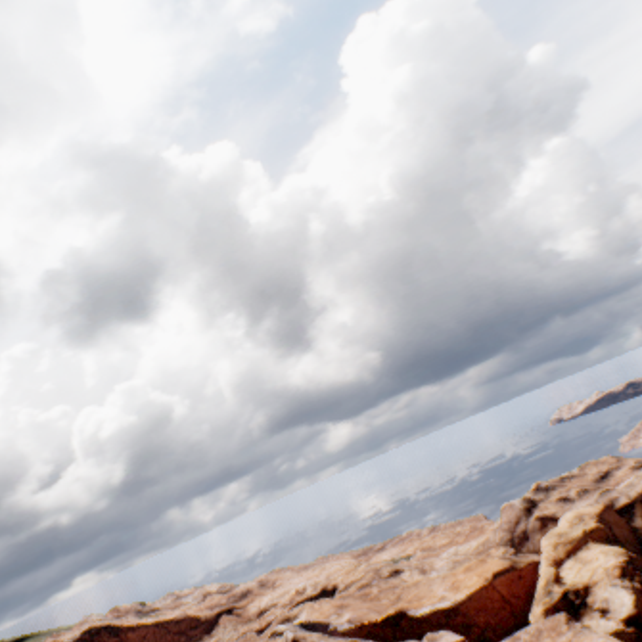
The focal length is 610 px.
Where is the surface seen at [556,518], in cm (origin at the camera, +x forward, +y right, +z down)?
(8227, 2722, 2380)

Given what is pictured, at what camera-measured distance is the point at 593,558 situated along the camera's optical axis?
66.8 m

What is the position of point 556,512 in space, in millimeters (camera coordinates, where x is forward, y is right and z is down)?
(83123, 27523, 23348)

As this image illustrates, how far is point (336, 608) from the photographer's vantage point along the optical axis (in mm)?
72249

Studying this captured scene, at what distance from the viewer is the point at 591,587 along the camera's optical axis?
209 feet

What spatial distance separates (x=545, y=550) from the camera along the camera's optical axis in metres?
70.5

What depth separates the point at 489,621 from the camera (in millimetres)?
67312

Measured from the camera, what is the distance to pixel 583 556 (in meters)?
68.4

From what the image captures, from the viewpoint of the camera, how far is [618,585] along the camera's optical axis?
62372mm

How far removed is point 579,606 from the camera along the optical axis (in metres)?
62.5

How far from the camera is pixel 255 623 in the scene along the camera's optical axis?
81.7m

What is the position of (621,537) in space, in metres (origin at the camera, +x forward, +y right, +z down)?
(73.63, 30.83, 22.95)
